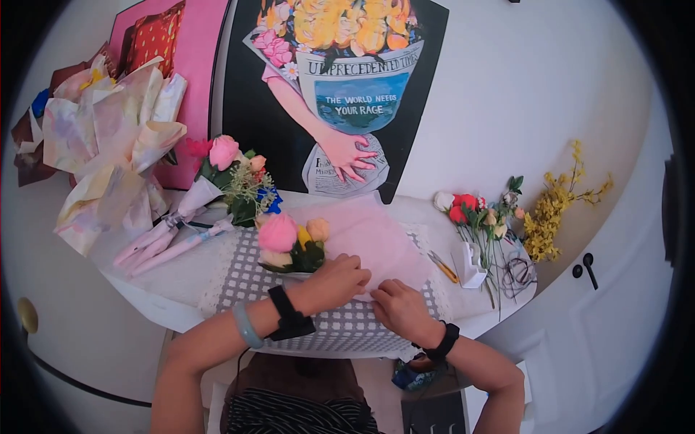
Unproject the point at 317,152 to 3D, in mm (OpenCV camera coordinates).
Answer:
(-52, -137, 506)

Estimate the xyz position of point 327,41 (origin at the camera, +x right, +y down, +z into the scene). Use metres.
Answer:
(-0.025, -0.346, 0.354)

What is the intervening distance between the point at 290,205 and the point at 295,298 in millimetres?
312

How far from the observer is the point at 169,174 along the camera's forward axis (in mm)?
443

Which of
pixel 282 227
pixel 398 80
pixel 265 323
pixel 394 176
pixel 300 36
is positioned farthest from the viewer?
pixel 394 176

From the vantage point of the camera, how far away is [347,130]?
475 millimetres

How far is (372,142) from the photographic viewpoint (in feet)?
1.634

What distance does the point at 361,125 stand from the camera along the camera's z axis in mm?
472

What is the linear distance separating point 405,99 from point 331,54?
0.189 meters

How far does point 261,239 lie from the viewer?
0.303m

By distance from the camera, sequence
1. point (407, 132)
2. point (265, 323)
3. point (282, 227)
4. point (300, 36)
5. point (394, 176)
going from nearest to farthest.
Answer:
point (265, 323)
point (282, 227)
point (300, 36)
point (407, 132)
point (394, 176)

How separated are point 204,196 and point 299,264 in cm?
21.0

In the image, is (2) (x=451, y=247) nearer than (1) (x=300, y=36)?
No

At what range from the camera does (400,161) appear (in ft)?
1.736

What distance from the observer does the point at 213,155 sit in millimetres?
319

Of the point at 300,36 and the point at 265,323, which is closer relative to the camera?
the point at 265,323

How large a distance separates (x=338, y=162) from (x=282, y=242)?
28.1 cm

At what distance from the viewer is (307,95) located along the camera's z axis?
16.74 inches

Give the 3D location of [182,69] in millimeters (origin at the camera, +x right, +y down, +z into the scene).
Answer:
(-355, -321, 330)

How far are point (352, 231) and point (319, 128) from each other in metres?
0.242

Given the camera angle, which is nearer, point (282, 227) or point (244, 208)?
point (282, 227)

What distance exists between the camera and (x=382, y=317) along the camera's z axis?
12.63 inches

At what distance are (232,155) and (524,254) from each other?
2.882ft
